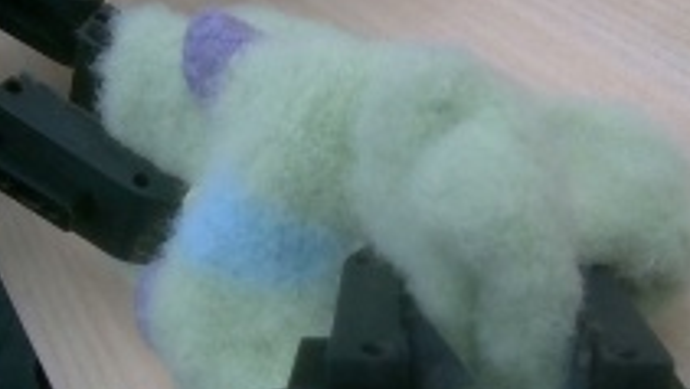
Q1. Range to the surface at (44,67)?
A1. 23.8 centimeters

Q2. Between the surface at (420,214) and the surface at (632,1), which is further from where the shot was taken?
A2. the surface at (632,1)

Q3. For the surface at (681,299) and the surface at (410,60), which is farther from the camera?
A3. the surface at (681,299)

